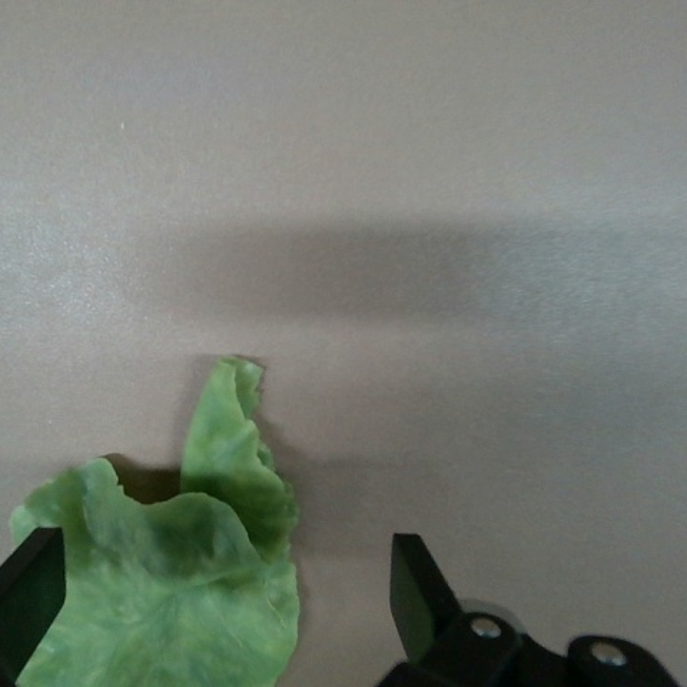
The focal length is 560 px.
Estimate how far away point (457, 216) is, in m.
0.179
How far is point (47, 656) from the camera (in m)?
0.197
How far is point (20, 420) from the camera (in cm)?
18.7
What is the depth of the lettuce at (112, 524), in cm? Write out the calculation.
Actual span: about 9.5 cm
Edges: (12, 526), (295, 521)
Span in pixels = sqrt((295 - 12)^2 + (526 - 521)^2) = 283 px
Distance from the camera = focal length * actual span / span in pixels = 560 * 9.5 / 283 = 18.8 cm
